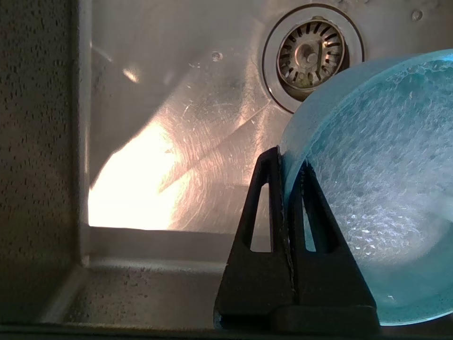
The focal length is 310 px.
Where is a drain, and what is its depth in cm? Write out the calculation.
Location: (313, 47)
Edges: (265, 81), (349, 19)
Size in the image = √((349 − 265)² + (81 − 19)²) = 104 px
Real size ≈ 11.0 cm
Depth = focal length × real size ÷ size in the image = 310 × 11.0 ÷ 104 = 32.8 cm
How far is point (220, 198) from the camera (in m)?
0.373
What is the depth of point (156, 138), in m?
0.337
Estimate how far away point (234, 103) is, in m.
0.345
